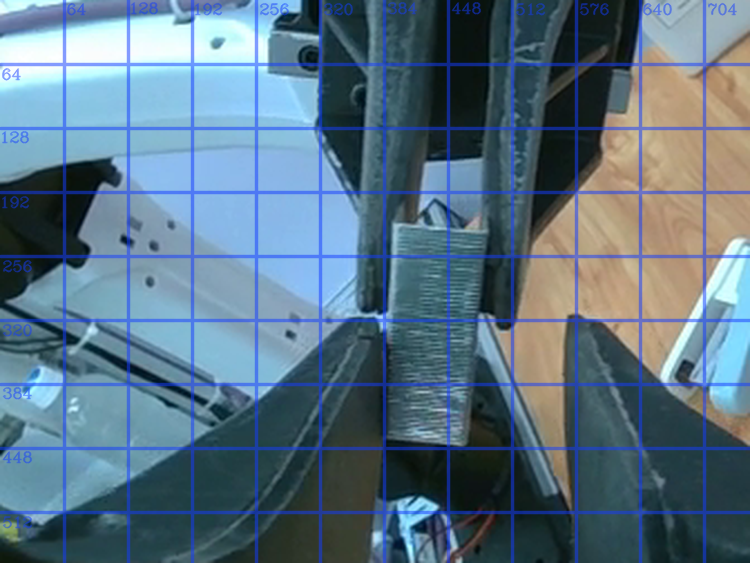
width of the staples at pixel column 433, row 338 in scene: 12mm
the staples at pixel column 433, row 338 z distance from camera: 132mm
